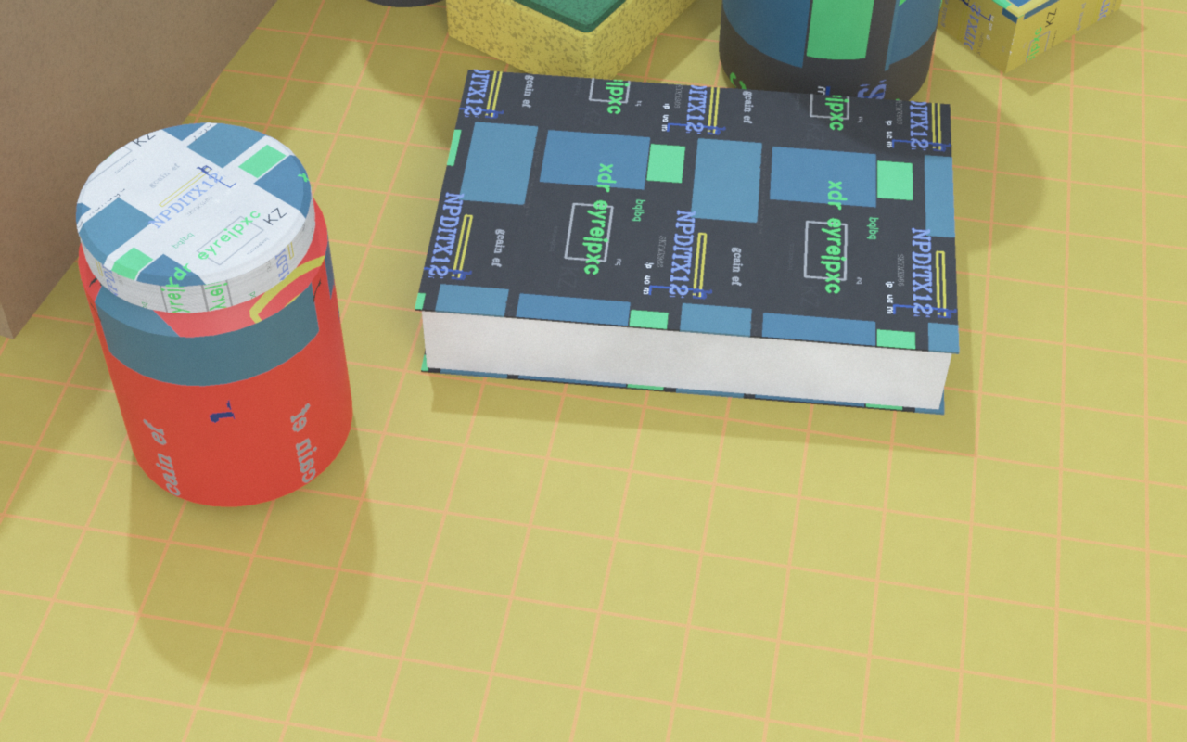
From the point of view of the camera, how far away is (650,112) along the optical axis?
676 millimetres

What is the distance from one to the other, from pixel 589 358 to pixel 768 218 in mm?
81

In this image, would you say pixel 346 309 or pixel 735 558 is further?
pixel 346 309

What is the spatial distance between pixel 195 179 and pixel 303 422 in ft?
0.278

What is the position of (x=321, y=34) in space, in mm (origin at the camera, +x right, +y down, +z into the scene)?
(-112, -138, 754)

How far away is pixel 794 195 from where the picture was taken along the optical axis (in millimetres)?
648

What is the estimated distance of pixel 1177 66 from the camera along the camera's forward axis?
2.444 feet

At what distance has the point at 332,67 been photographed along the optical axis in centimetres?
74.1

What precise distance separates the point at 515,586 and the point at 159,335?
5.38 inches

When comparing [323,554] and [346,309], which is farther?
[346,309]

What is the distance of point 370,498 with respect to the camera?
601mm

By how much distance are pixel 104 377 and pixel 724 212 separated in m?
0.222

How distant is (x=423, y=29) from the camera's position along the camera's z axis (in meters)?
0.757

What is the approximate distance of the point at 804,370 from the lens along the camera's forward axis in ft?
2.027

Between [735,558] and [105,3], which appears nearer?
[735,558]

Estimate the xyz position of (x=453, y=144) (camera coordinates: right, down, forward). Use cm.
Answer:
(-5.0, -8.2, 66.4)

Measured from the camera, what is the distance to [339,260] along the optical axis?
671 mm

